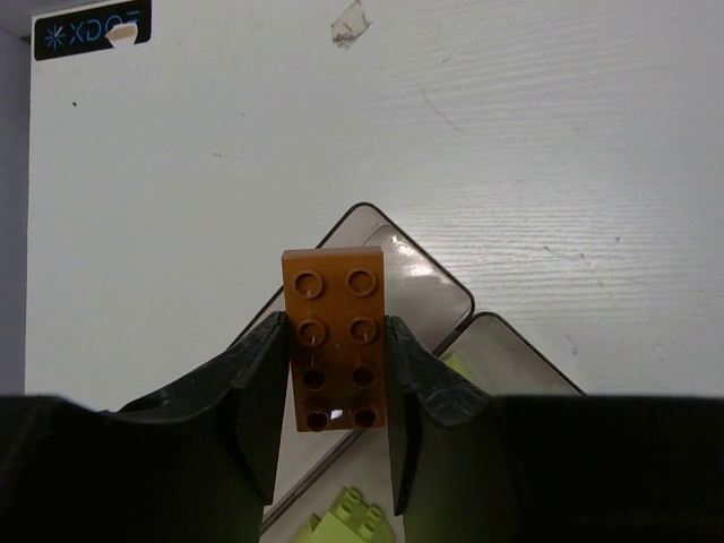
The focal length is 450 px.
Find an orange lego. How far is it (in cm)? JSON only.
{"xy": [333, 285], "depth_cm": 13.7}
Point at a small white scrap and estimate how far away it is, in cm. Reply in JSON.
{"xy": [121, 36], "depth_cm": 33.4}
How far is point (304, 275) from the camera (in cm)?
13.7
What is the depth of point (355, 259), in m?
0.14
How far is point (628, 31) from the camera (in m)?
0.25
